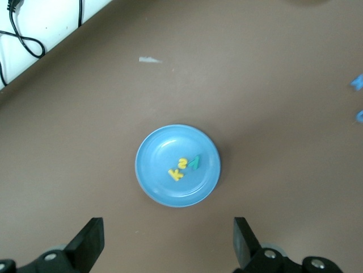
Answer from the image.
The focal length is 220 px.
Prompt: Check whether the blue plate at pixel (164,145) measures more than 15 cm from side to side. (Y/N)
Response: Y

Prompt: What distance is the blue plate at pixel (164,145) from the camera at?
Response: about 522 mm

